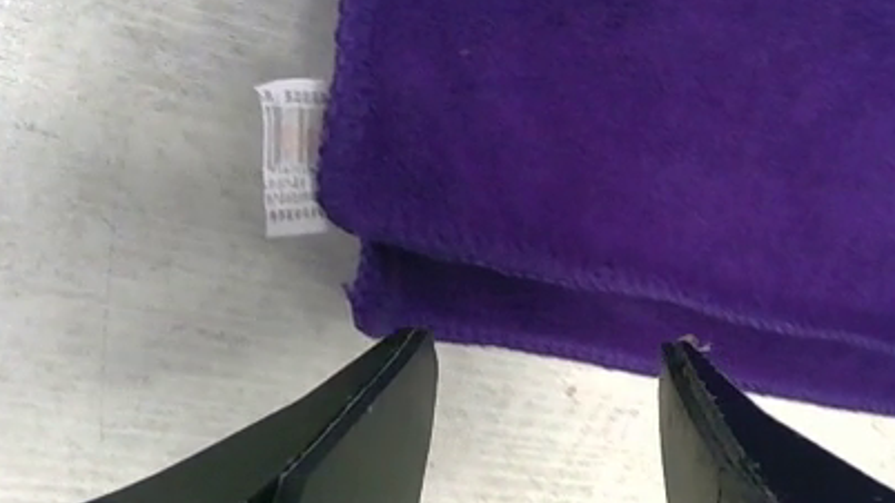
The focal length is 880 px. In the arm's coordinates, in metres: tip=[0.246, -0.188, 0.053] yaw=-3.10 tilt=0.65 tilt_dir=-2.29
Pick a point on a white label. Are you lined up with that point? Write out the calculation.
White label: at (292, 105)
Going straight down, the gripper lands at: (472, 277)
Offset right in the image ≈ -0.030 m
Offset up in the image ≈ 0.039 m
Image right, in the arm's axes = (cos(yaw), sin(yaw)) = (cos(-3.10), sin(-3.10)) = (-0.999, -0.042)
Image up, in the arm's axes = (-sin(yaw), cos(yaw)) = (0.042, -0.999)
Move = offset right × image right + offset up × image up = -0.030 × (-0.999, -0.042) + 0.039 × (0.042, -0.999) = (0.032, -0.038) m
Target = tip + move = (0.246, -0.188) + (0.032, -0.038) = (0.278, -0.226) m
Length of the move = √(0.032² + (-0.038)²) = 0.050 m
Lined up (within 0.02 m)? 0.050 ≥ 0.02, so no
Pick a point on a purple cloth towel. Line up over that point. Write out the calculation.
Purple cloth towel: at (836, 45)
Going straight down, the gripper lands at: (472, 277)
Offset right in the image ≈ 0.085 m
Offset up in the image ≈ 0.040 m
Image right, in the arm's axes = (cos(yaw), sin(yaw)) = (cos(-3.10), sin(-3.10)) = (-0.999, -0.042)
Image up, in the arm's axes = (-sin(yaw), cos(yaw)) = (0.042, -0.999)
Move = offset right × image right + offset up × image up = 0.085 × (-0.999, -0.042) + 0.040 × (0.042, -0.999) = (-0.083, -0.044) m
Target = tip + move = (0.246, -0.188) + (-0.083, -0.044) = (0.163, -0.232) m
Length of the move = √((-0.083)² + (-0.044)²) = 0.094 m
Lined up to begin with (within 0.02 m)? 0.094 ≥ 0.02, so no
